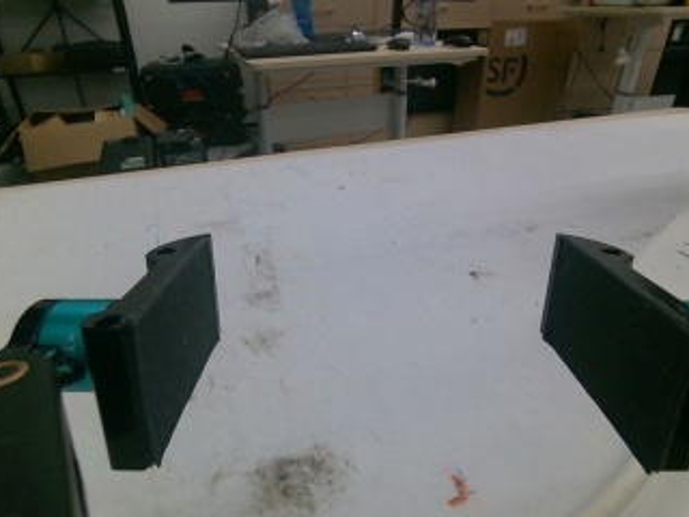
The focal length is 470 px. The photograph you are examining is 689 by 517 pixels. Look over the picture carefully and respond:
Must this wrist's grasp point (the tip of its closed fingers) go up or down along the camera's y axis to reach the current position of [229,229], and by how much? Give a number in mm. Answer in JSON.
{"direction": "up", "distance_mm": 27}

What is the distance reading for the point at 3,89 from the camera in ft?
8.422

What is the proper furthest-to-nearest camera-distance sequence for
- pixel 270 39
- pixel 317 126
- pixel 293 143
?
pixel 293 143 → pixel 317 126 → pixel 270 39

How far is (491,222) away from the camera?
1.068 ft

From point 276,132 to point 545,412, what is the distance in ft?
5.955

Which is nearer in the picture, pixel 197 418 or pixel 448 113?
pixel 197 418

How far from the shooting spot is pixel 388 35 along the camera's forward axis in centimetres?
172.7

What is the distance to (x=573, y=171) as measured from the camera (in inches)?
16.28

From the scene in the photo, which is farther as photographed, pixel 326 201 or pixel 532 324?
pixel 326 201

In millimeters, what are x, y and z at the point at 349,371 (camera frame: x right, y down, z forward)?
(2, 49, 203)

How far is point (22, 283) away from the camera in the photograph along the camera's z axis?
266 mm

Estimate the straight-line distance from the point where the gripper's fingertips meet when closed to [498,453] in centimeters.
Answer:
9.3

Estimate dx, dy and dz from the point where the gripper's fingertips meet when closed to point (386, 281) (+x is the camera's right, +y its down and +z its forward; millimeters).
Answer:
(15, 5, 151)

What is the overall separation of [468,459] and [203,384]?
0.109 m

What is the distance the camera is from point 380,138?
215.8 centimetres

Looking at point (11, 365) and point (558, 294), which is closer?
point (11, 365)

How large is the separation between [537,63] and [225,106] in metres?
1.651

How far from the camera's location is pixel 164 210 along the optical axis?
351mm

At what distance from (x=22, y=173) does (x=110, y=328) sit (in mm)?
2918

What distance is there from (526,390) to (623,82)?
2337 mm

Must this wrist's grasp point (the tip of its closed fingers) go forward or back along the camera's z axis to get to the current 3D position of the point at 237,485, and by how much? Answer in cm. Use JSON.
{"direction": "forward", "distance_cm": 4.3}

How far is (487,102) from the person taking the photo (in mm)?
2437

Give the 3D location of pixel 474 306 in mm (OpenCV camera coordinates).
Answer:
(67, 25, 242)

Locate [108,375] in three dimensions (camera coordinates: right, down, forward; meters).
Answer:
(-0.034, 0.017, 0.066)

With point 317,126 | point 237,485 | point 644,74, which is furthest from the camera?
point 644,74

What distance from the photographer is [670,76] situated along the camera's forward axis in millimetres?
2610

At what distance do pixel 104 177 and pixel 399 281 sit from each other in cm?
30.0
